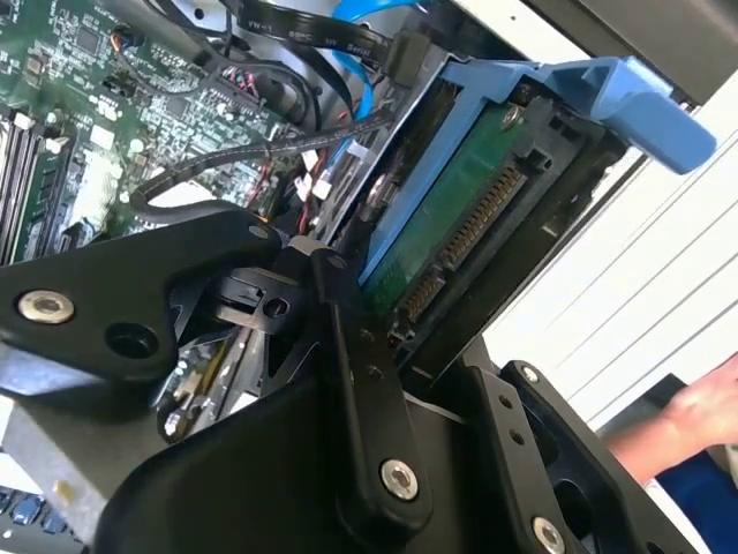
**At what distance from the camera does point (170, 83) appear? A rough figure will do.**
0.28 metres.

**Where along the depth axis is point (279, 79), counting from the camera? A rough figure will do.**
0.28 metres.

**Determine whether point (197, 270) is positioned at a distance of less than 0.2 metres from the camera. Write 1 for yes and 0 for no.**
1

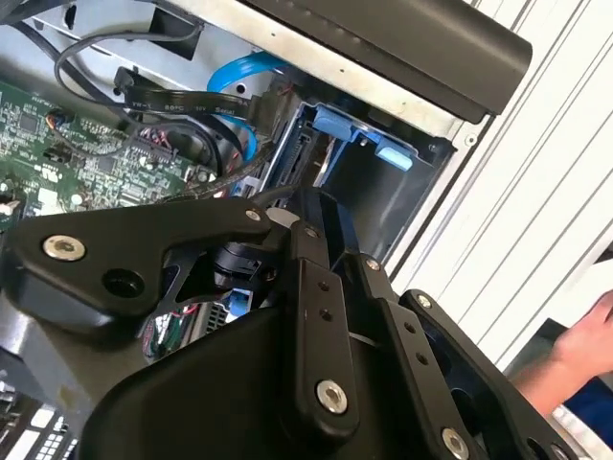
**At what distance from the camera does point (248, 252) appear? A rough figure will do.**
0.11 metres.

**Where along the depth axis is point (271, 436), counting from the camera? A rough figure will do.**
0.06 metres.

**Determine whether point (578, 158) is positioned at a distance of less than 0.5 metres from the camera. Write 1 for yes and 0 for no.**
1

